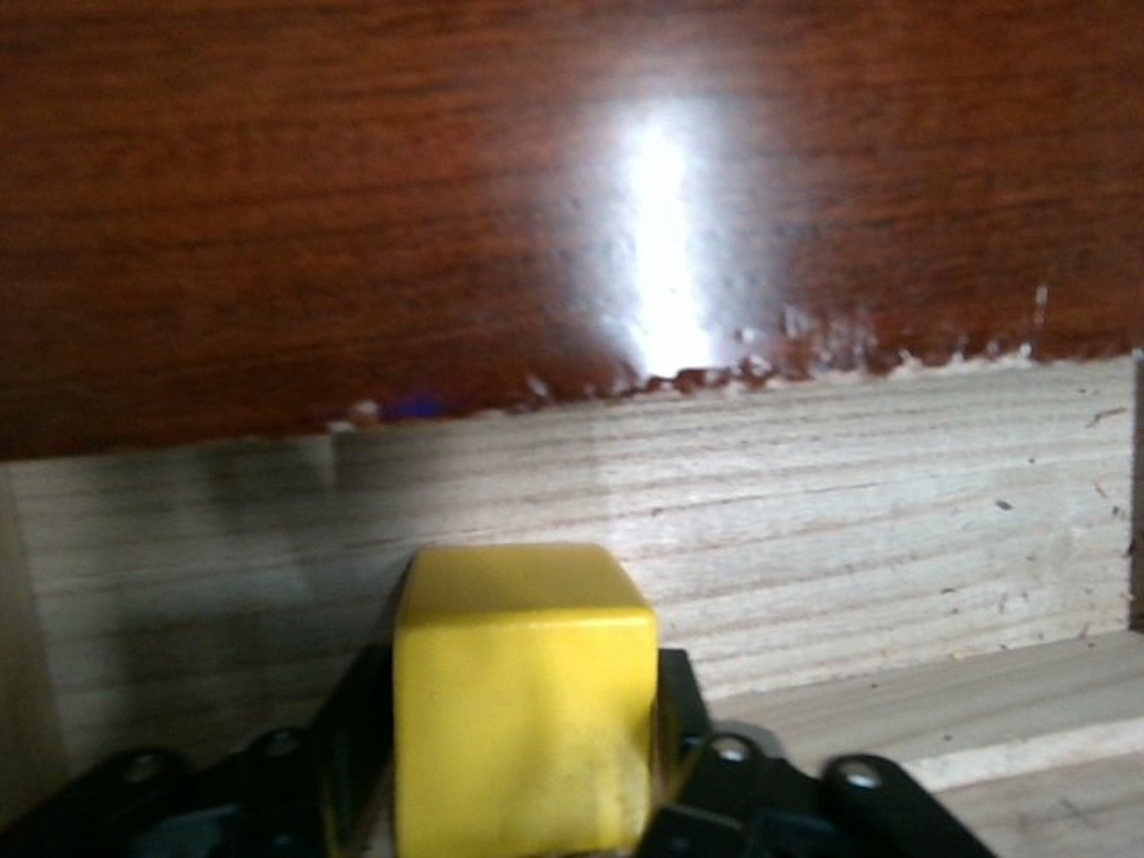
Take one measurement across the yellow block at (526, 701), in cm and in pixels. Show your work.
Actual span ≈ 4.9 cm
Edge pixels: (395, 701), (653, 701)
Span in pixels = 653 - 395 = 258 px
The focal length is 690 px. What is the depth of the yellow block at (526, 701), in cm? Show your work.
Distance = focal length × actual span / span in pixels = 690 × 4.9 / 258 = 13.1 cm
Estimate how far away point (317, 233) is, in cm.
8.0
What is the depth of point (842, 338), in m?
0.090
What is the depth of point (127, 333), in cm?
7.7
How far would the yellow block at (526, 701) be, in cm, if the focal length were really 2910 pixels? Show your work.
Distance = focal length × actual span / span in pixels = 2910 × 4.9 / 258 = 55.3 cm
